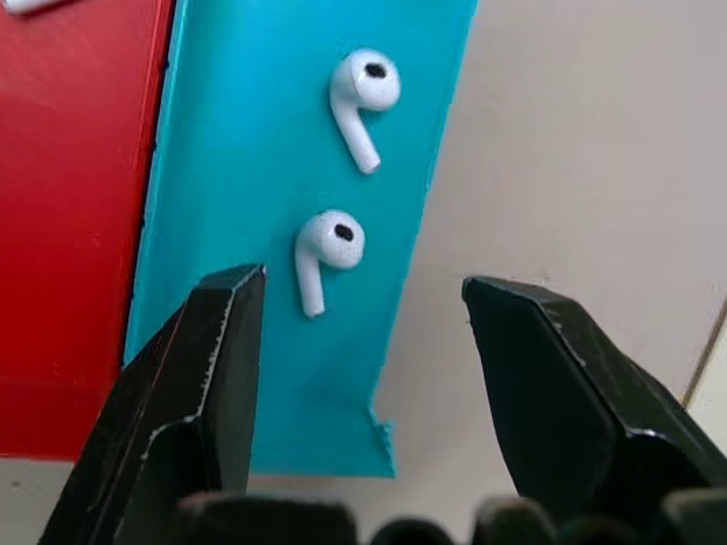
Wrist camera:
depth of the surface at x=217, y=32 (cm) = 12.1
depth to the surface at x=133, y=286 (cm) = 12.9
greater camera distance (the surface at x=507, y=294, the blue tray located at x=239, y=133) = blue tray located at x=239, y=133
